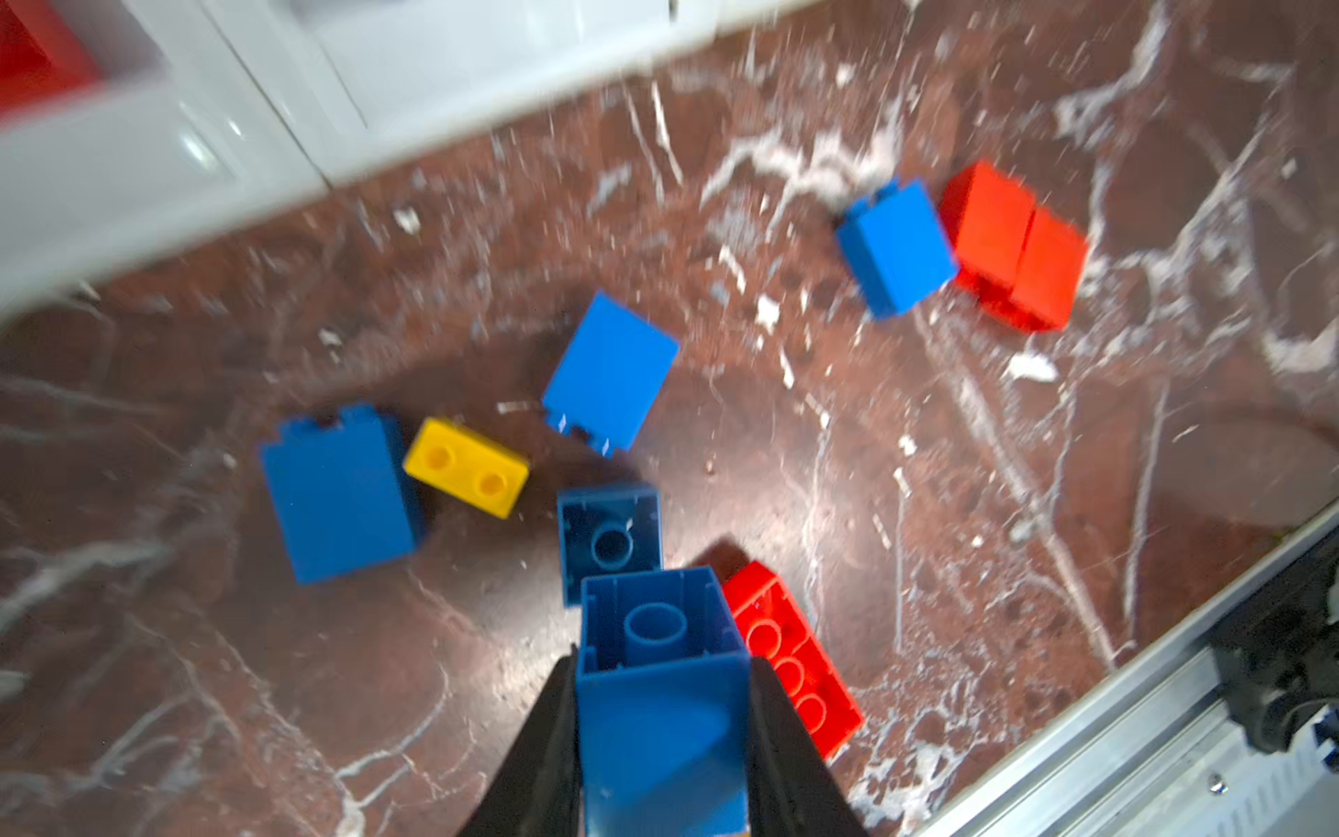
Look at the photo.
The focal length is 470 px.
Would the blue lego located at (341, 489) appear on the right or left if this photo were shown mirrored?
right
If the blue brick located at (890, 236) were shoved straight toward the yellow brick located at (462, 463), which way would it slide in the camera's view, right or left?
left
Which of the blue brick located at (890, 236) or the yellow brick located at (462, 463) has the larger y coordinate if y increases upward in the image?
the blue brick
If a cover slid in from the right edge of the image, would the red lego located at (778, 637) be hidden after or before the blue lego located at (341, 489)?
before
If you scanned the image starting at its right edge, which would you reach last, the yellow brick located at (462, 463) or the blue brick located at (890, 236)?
the yellow brick
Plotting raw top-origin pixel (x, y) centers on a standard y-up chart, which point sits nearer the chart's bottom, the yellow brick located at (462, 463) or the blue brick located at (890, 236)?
the blue brick
